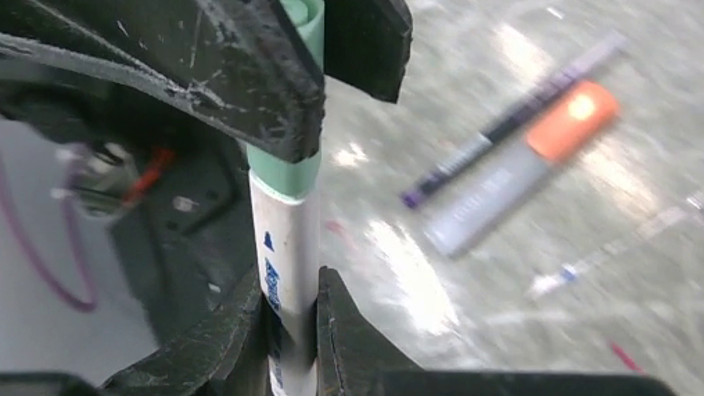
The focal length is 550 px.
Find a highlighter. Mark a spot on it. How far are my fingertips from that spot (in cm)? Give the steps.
Where the fingertips would meet: pixel (293, 279), depth ≈ 14.9 cm
Highlighter: pixel (589, 107), depth ≈ 27.1 cm
Ahead = object depth - fingertip depth = 27.1 - 14.9 = 12.2 cm
Right of the fingertips ≈ 14.4 cm
Down from the fingertips ≈ -7.1 cm
Straight-line distance = √(ahead² + right² + down²) = √(12.2² + 14.4² + (-7.1)²) = 20.2 cm
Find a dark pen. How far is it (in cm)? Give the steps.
Location: (556, 86)
Opposite edges: (404, 202), (621, 35)
Size in the image = √((621 - 404)² + (202 - 35)²) = 274 px
Real size ≈ 14.4 cm
Depth = focal length · real size / size in the image = 550 · 14.4 / 274 = 28.9 cm
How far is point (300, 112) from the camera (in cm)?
6.9
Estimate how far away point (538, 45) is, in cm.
30.4
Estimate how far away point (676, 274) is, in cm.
25.7
